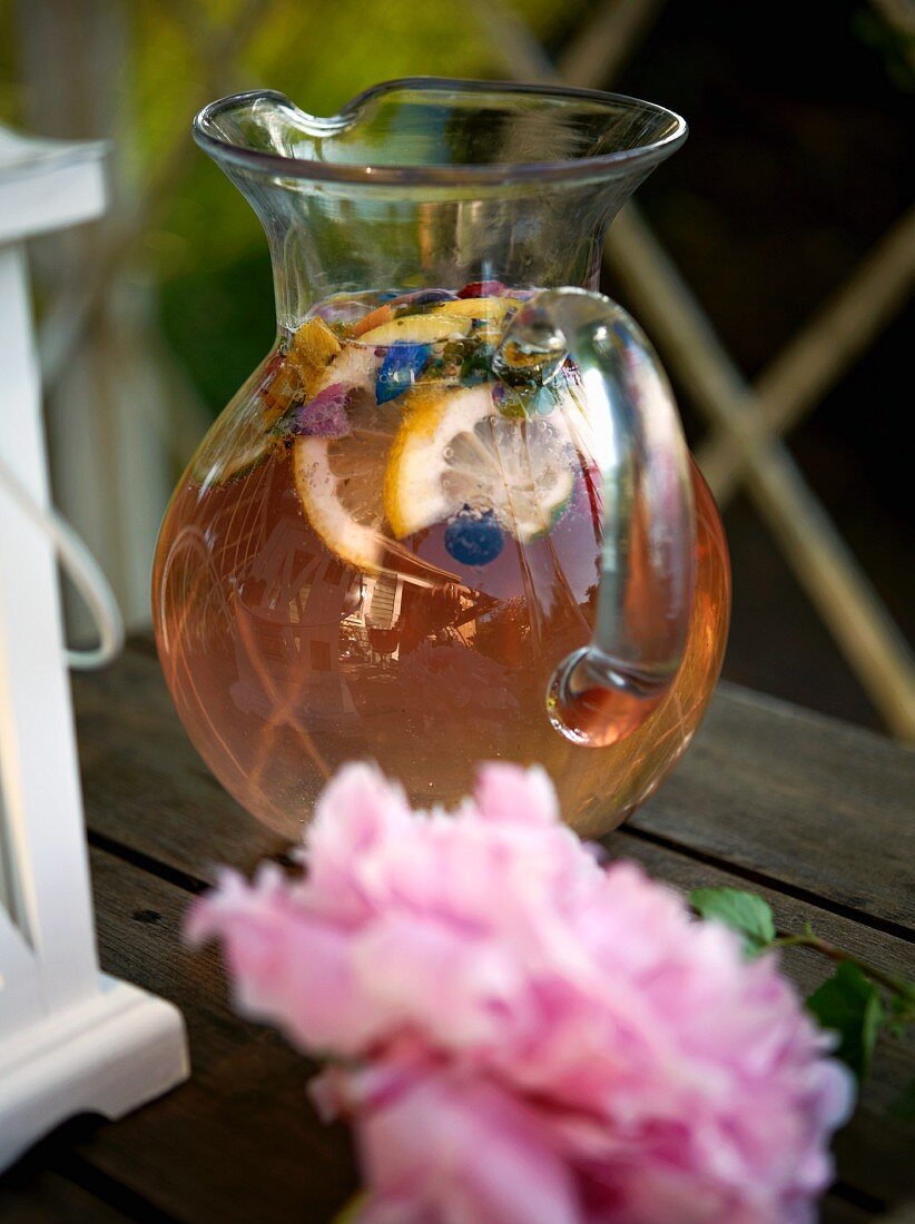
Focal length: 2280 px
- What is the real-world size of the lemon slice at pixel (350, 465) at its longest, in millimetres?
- 64 millimetres
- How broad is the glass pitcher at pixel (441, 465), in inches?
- 5.9 inches
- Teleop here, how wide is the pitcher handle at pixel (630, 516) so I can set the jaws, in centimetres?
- 2.4 centimetres
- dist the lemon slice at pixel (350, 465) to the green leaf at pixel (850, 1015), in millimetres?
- 214 millimetres
